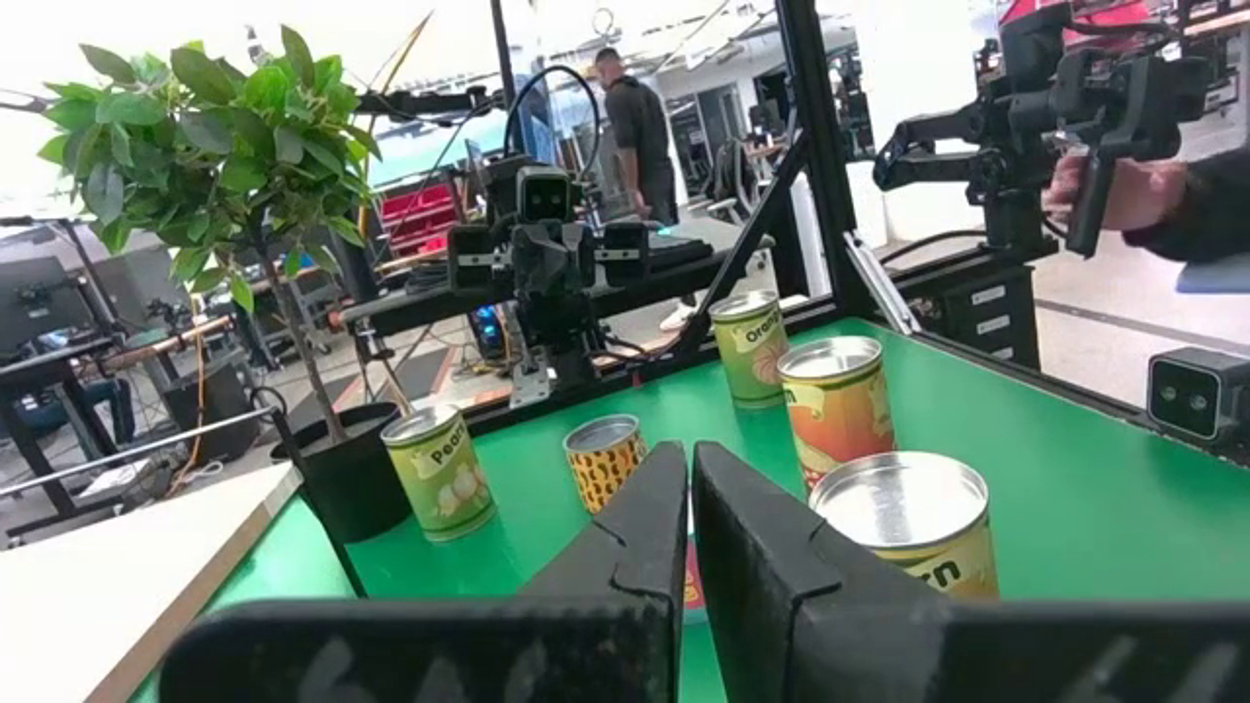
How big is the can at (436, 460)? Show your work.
Actual size ≈ 11.1 cm
Opposite edges: (416, 413), (467, 531)
Size in the image = √((467 − 416)² + (531 − 413)²) = 129 px
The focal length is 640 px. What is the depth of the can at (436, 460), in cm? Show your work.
Depth = focal length × actual size / size in the image = 640 × 11.1 / 129 = 55.1 cm
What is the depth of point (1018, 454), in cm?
41.9
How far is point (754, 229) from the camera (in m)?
0.80
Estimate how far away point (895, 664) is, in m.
0.04
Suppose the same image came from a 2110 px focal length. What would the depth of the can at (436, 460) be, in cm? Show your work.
Depth = focal length × actual size / size in the image = 2110 × 11.1 / 129 = 181.6 cm
